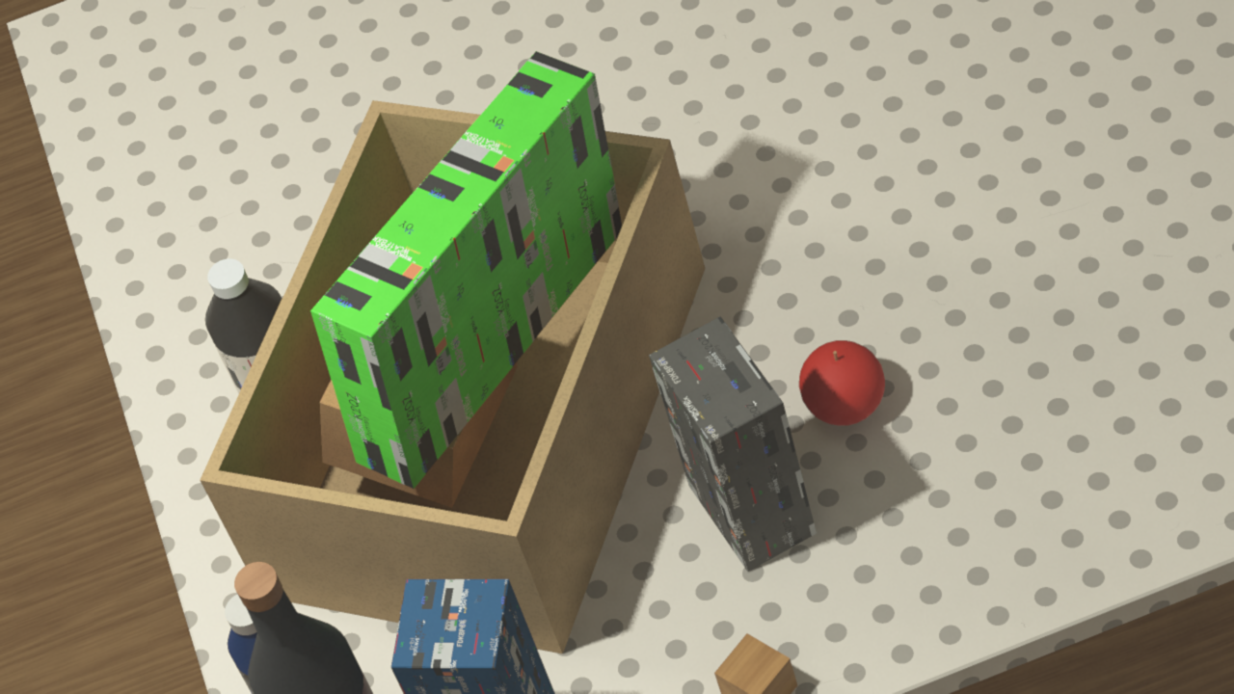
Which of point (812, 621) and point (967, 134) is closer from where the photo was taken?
point (812, 621)

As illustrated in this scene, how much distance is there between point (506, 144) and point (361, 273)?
0.157m

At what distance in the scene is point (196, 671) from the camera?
343.2 centimetres

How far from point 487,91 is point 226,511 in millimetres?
552

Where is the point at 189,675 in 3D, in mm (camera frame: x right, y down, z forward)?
(-463, 356, 3431)

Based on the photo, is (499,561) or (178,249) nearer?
(499,561)

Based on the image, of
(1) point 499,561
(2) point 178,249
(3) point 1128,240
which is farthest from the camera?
(2) point 178,249

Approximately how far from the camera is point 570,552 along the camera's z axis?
2434 millimetres

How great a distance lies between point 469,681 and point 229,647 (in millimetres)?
233

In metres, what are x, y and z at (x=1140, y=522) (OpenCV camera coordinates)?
(0.401, 0.135, 2.424)

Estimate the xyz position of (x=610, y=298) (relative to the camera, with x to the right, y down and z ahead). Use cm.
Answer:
(-0.5, -3.7, 243.7)

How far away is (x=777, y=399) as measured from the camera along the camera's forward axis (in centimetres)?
233.2

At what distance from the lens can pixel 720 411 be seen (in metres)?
2.336

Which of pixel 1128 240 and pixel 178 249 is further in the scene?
pixel 178 249

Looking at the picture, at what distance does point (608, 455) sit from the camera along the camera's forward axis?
2.486 m

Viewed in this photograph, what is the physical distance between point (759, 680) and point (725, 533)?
6.06 inches

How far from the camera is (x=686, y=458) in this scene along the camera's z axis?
2.459 meters

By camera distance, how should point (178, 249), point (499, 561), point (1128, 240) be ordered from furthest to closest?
point (178, 249) → point (1128, 240) → point (499, 561)

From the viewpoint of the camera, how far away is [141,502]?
11.748 feet

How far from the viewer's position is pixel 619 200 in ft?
8.485

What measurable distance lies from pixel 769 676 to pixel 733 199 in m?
0.496

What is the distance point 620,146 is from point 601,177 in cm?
6.4

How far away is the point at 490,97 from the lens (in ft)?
9.211
